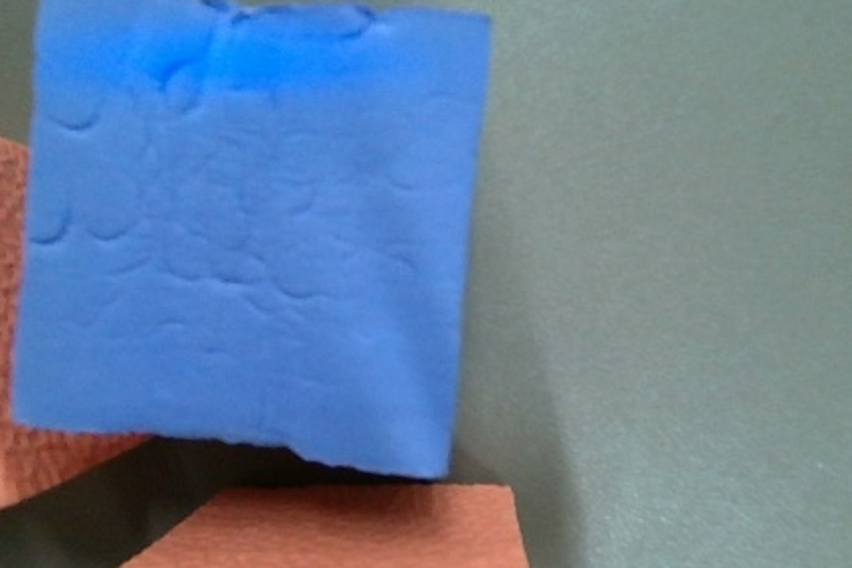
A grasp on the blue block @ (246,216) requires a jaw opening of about 60 mm.
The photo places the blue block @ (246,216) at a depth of 103 mm.
